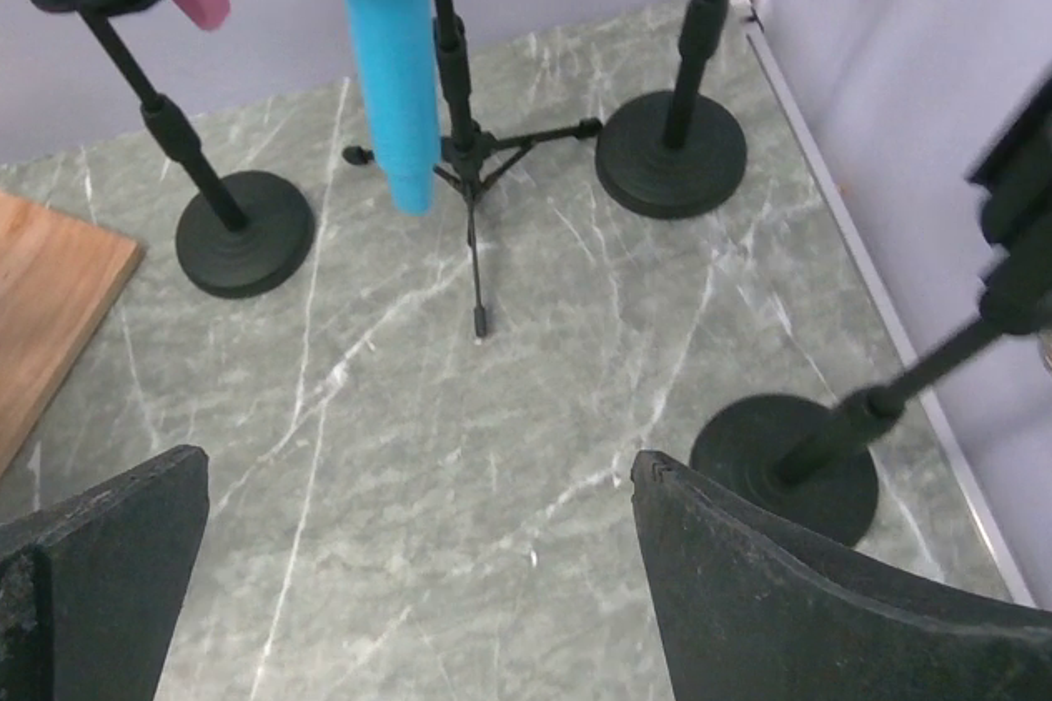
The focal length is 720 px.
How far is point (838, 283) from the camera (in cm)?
49.4
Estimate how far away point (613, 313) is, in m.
0.507
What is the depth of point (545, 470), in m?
0.474
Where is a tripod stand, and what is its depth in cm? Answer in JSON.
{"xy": [468, 147], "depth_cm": 48.6}
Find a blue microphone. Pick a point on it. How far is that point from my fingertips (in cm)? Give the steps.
Where the fingertips would meet: pixel (416, 464), depth ≈ 14.9 cm
Blue microphone: pixel (408, 125), depth ≈ 31.6 cm
Forward = object depth - fingertip depth = 31.6 - 14.9 = 16.7 cm
Right of the fingertips ≈ -1.0 cm
Down from the fingertips ≈ -12.7 cm
Distance = sqrt(forward^2 + right^2 + down^2) = sqrt(16.7^2 + (-1.0)^2 + (-12.7)^2) = 21.0 cm
